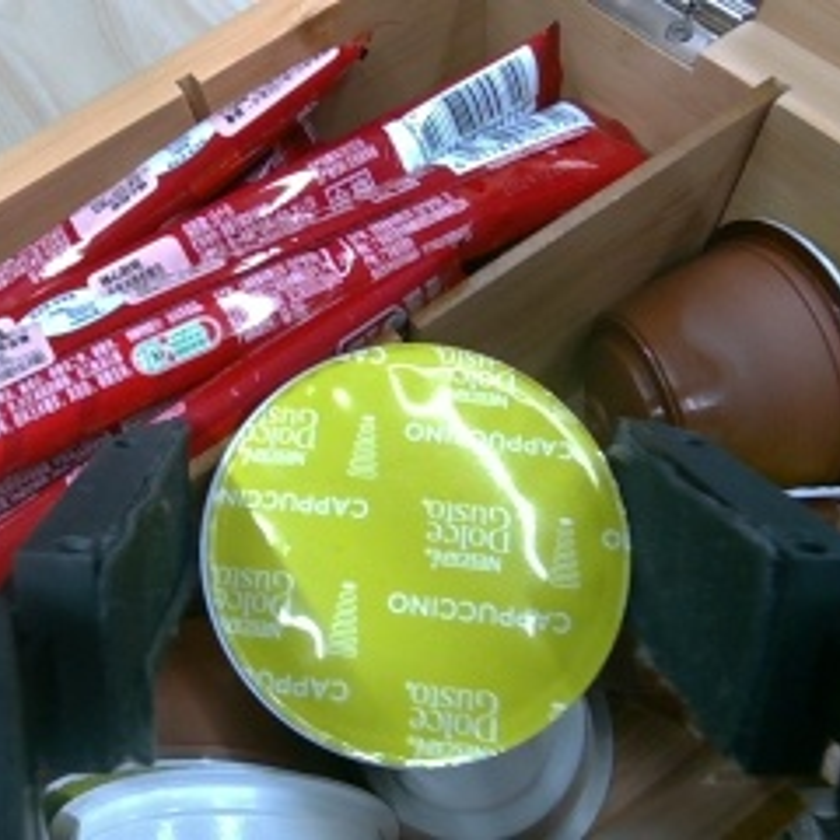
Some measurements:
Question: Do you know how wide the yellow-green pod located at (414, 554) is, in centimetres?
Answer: I'd put it at 4.5 cm.

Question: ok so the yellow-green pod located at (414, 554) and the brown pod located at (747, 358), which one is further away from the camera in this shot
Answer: The brown pod is further away.

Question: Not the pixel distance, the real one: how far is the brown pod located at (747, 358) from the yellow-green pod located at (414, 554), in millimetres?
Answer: The distance is about 72 mm.

